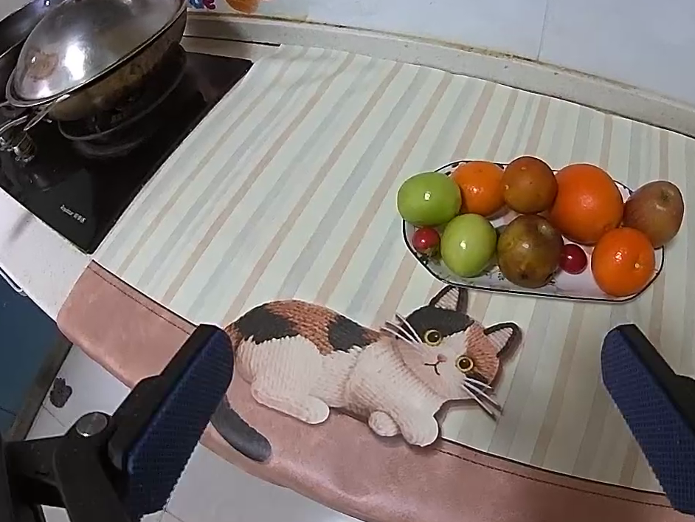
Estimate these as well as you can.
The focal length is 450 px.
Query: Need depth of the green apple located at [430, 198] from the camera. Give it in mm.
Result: Around 416 millimeters.
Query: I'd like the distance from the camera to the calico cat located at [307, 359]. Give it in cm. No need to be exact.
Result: The camera is 39 centimeters from the calico cat located at [307, 359].
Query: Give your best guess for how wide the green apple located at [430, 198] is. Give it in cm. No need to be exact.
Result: Probably around 6 centimeters.
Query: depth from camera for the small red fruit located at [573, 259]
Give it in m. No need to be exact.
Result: I'd say 0.42 meters.
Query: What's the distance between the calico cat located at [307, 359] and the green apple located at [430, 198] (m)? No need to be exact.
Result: It comes to 0.19 meters.
